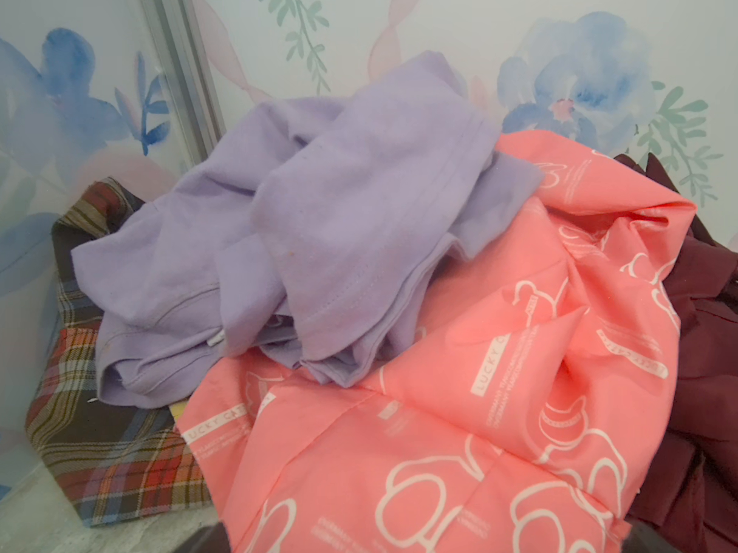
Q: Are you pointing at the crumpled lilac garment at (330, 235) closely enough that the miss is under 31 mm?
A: no
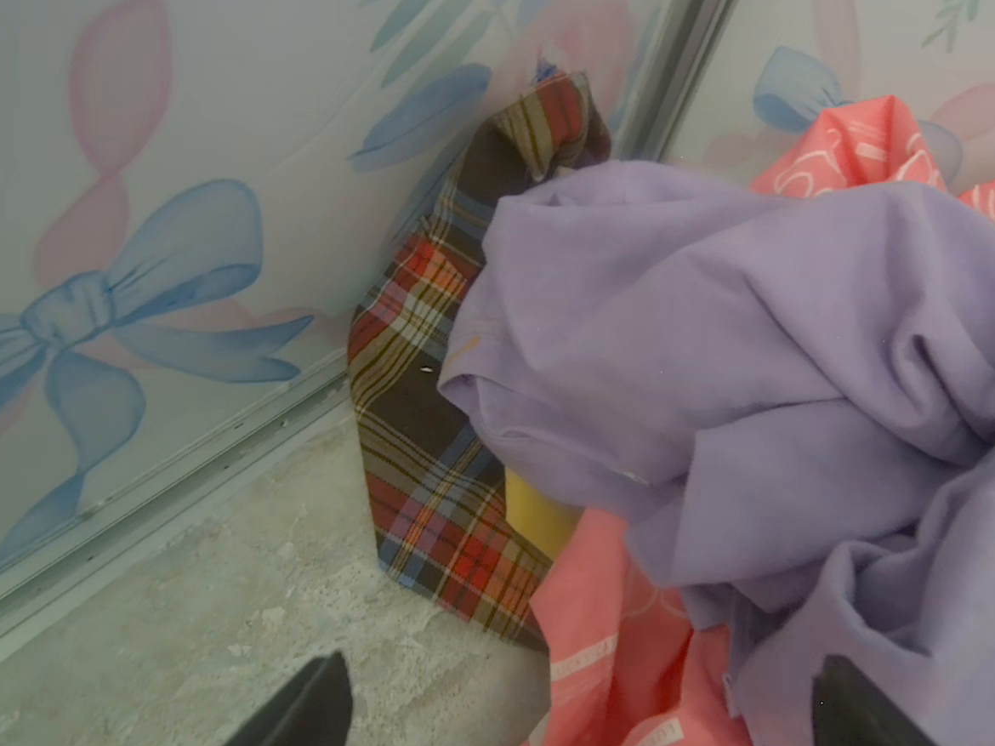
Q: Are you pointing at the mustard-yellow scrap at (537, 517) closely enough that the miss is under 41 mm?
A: no
